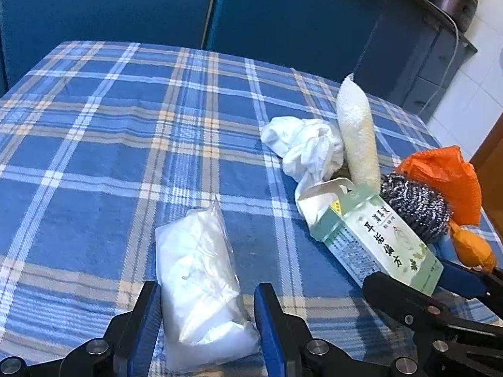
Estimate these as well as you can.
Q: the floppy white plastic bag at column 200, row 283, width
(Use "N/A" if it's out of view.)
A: 31 mm
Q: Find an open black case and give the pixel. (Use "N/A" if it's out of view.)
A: N/A
